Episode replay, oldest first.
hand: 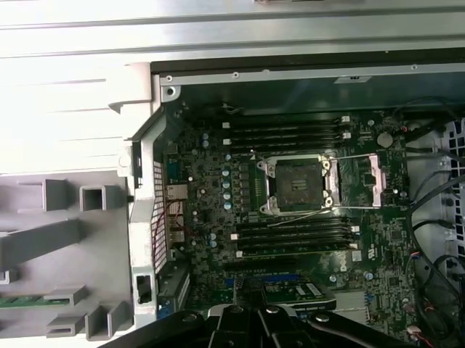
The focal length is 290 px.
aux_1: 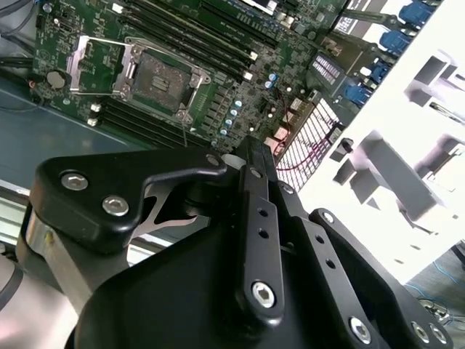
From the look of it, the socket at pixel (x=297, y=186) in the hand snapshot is 36 centimetres from the camera.
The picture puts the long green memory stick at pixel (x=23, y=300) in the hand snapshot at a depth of 35 centimetres.
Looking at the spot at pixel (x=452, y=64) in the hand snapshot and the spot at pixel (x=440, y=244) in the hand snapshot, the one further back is the spot at pixel (x=440, y=244) in the hand snapshot.
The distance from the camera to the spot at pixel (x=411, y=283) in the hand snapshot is 36 centimetres.
